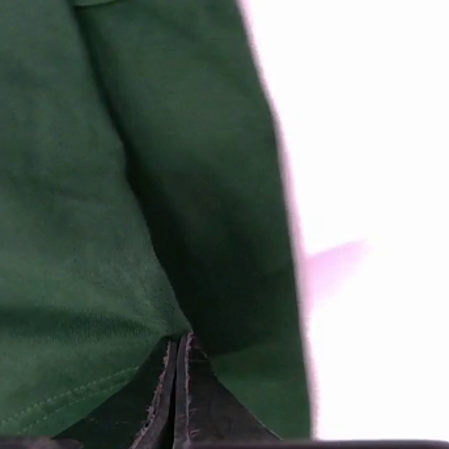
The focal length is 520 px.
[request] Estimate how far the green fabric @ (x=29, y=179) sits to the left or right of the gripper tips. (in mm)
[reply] left: 52 mm
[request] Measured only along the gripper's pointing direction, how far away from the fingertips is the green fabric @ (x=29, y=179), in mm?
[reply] 57 mm
